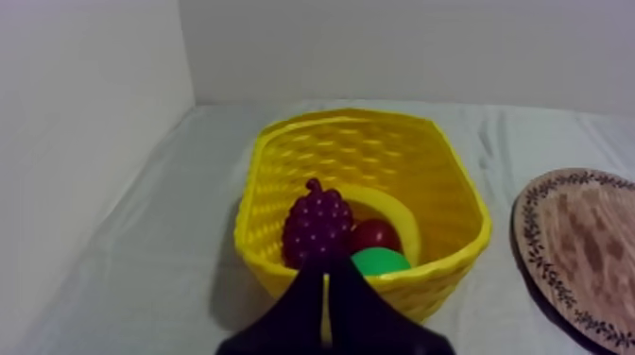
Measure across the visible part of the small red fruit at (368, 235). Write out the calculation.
True size ≈ 4.5 cm
Endpoints: (351, 235), (398, 235)
Apparent size = 398 − 351 = 47 px
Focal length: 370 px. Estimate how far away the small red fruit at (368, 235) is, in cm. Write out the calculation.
Distance = focal length × true size ÷ apparent size = 370 × 4.5 ÷ 47 = 35.4 cm
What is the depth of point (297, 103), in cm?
70.6
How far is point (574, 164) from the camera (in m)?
0.468
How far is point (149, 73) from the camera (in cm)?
57.8
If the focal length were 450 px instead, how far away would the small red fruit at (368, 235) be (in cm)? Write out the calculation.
Distance = focal length × true size ÷ apparent size = 450 × 4.5 ÷ 47 = 43.1 cm
